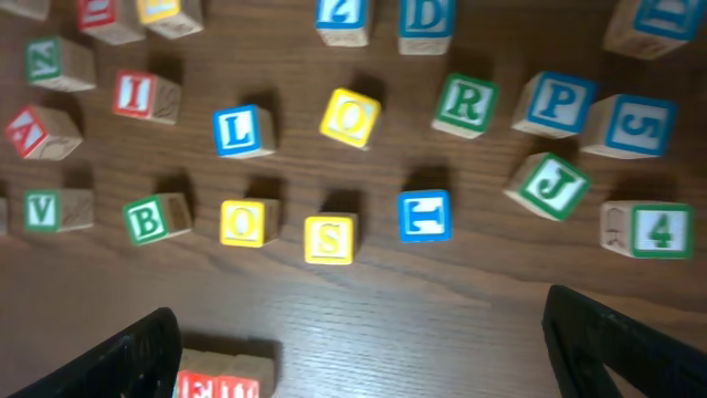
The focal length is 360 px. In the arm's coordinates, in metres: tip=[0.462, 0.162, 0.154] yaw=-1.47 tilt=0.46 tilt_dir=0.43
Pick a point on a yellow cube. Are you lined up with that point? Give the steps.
Yellow cube: at (349, 121)
Spot straight below the gripper: (387, 248)
Error right in the picture: about -0.022 m
Error up in the picture: about 0.084 m
Picture right, in the arm's axes = (cos(yaw), sin(yaw)) = (cos(-1.47), sin(-1.47)) = (0.101, -0.995)
Picture up, in the arm's axes = (-sin(yaw), cos(yaw)) = (0.995, 0.101)
Move = error right * picture right + error up * picture up = -0.022 * (0.101, -0.995) + 0.084 * (0.995, 0.101) = (0.081, 0.030) m
Target = tip + move = (0.462, 0.162) + (0.081, 0.030) = (0.543, 0.192) m
Length of the move = sqrt(0.081^2 + 0.030^2) = 0.086 m
Lined up (within 0.02 m)? 0.086 >= 0.02, so no
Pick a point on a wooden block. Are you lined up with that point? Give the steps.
Wooden block: at (42, 133)
Spot straight below the gripper: (387, 248)
Error right in the picture: about -0.252 m
Error up in the picture: about 0.082 m
Picture right, in the arm's axes = (cos(yaw), sin(yaw)) = (cos(-1.47), sin(-1.47)) = (0.101, -0.995)
Picture up, in the arm's axes = (-sin(yaw), cos(yaw)) = (0.995, 0.101)
Move = error right * picture right + error up * picture up = -0.252 * (0.101, -0.995) + 0.082 * (0.995, 0.101) = (0.056, 0.259) m
Target = tip + move = (0.462, 0.162) + (0.056, 0.259) = (0.518, 0.421) m
Length of the move = sqrt(0.056^2 + 0.259^2) = 0.265 m
Lined up (within 0.02 m)? 0.265 >= 0.02, so no
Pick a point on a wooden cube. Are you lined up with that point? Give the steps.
Wooden cube: at (148, 95)
Spot straight below the gripper: (387, 248)
Error right in the picture: about -0.163 m
Error up in the picture: about 0.106 m
Picture right, in the arm's axes = (cos(yaw), sin(yaw)) = (cos(-1.47), sin(-1.47)) = (0.101, -0.995)
Picture up, in the arm's axes = (-sin(yaw), cos(yaw)) = (0.995, 0.101)
Move = error right * picture right + error up * picture up = -0.163 * (0.101, -0.995) + 0.106 * (0.995, 0.101) = (0.089, 0.173) m
Target = tip + move = (0.462, 0.162) + (0.089, 0.173) = (0.551, 0.335) m
Length of the move = sqrt(0.089^2 + 0.173^2) = 0.195 m
Lined up (within 0.02 m)? 0.195 >= 0.02, so no
